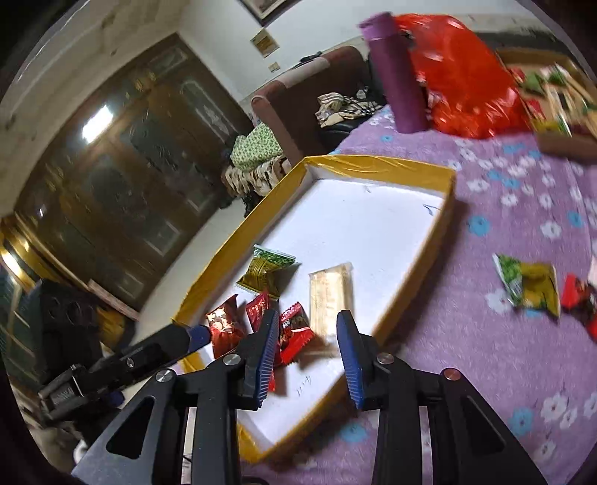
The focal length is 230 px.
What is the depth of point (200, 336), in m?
0.164
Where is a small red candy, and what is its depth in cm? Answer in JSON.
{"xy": [295, 330], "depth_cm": 19.2}
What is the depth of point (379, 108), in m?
1.157
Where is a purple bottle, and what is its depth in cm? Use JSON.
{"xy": [396, 75], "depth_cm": 25.6}
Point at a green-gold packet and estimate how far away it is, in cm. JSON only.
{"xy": [267, 271], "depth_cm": 24.3}
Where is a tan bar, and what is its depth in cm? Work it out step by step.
Position in the image: (330, 291)
Endpoints: (309, 303), (353, 303)
Span in the image = 353 - 309 = 44 px
Real span: about 4.1 cm
Depth = focal length * real span / span in the image = 230 * 4.1 / 44 = 21.4 cm
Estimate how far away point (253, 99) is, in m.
1.069
